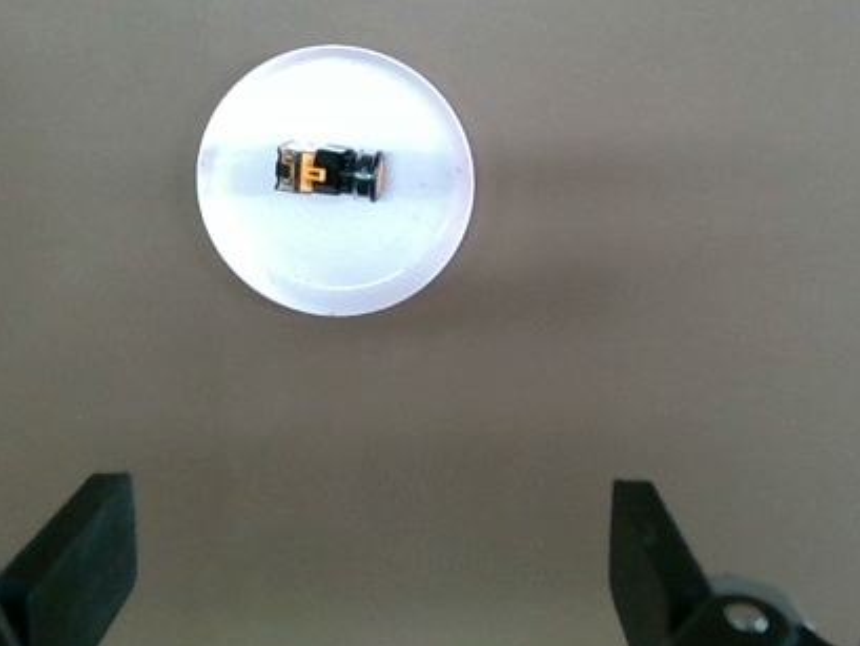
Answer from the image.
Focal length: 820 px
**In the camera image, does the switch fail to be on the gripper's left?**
no

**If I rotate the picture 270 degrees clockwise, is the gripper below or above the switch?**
above

